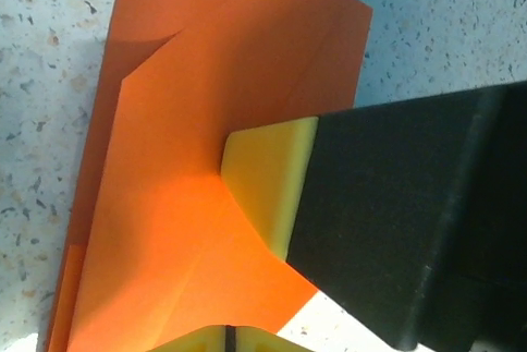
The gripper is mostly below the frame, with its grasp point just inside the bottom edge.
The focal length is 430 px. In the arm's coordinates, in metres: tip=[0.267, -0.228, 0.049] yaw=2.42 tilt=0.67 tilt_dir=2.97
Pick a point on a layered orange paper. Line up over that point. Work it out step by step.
Layered orange paper: at (233, 37)
Going straight down, the gripper lands at: (156, 292)
Error right in the picture ≈ 0.026 m
Error up in the picture ≈ 0.075 m
Picture right, in the arm's axes = (cos(yaw), sin(yaw)) = (cos(2.42), sin(2.42)) = (-0.751, 0.661)
Picture up, in the arm's axes = (-sin(yaw), cos(yaw)) = (-0.661, -0.751)
Move = error right · picture right + error up · picture up = 0.026 · (-0.751, 0.661) + 0.075 · (-0.661, -0.751) = (-0.069, -0.039) m
Target = tip + move = (0.267, -0.228) + (-0.069, -0.039) = (0.198, -0.267) m
Length of the move = √((-0.069)² + (-0.039)²) = 0.079 m
Lined up before the move (within 0.02 m)? 0.079 ≥ 0.02, so no
